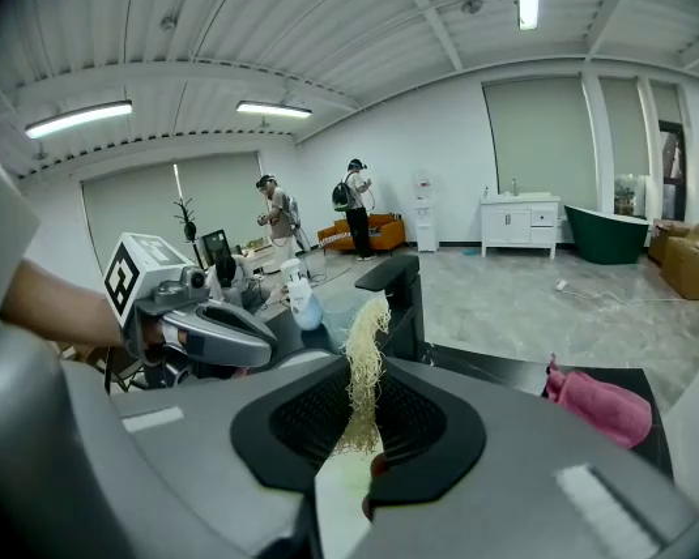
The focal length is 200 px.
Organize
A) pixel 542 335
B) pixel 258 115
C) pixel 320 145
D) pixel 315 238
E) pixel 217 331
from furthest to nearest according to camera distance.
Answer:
pixel 315 238, pixel 320 145, pixel 258 115, pixel 542 335, pixel 217 331

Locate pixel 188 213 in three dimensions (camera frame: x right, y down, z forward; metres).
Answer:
(-2.983, -1.130, 3.008)

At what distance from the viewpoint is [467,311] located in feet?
4.960

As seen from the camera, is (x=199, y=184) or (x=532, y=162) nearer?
(x=532, y=162)

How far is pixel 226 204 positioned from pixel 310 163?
2.022m

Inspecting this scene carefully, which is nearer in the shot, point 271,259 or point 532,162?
point 532,162

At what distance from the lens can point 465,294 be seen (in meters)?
1.735

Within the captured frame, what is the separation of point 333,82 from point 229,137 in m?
2.367

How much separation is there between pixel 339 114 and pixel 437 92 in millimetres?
1861

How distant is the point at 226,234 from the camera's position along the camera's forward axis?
359.7cm

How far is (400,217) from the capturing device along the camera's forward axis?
3386mm

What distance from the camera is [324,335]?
0.447m

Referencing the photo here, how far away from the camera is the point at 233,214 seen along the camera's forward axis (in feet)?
11.861

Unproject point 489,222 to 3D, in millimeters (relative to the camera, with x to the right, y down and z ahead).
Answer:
(1829, -719, 2156)

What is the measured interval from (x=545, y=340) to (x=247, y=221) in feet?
15.795

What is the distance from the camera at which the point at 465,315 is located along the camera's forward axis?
57.65 inches

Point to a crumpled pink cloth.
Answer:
(602, 408)

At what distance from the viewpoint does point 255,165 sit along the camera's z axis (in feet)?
12.222
